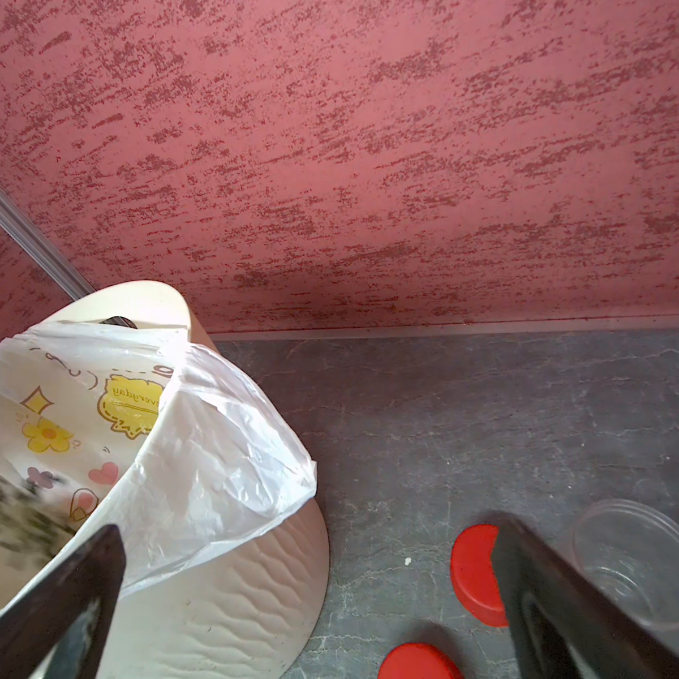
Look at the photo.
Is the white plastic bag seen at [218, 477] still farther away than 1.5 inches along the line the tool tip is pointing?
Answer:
Yes.
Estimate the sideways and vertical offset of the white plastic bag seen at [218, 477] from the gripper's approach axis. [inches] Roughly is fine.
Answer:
2 inches to the left / 3 inches down.
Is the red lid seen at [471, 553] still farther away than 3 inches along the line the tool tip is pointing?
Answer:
Yes.
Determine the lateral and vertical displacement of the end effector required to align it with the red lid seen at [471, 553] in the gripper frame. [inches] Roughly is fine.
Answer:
6 inches to the right / 9 inches down.
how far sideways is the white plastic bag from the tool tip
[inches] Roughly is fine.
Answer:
2 inches to the left.
